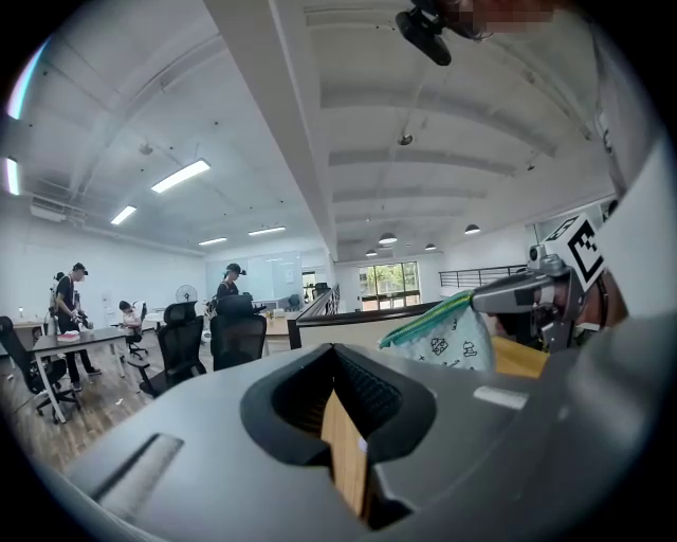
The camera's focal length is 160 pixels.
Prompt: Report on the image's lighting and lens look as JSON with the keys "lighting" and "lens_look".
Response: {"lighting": "bright, from ceiling lights and windows", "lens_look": "fisheye with dark corners"}

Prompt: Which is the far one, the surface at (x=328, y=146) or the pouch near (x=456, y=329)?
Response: the surface at (x=328, y=146)

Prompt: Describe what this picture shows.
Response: A wide fisheye view from a gripper shows a bright white office with desks, black chairs and a few people, while a second gripper on the right holds a patterned fabric item with a green and yellow edge.

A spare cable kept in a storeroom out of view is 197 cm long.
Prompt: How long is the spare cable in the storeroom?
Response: 197 cm

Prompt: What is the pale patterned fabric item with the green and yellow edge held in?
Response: The jaws of another gripper

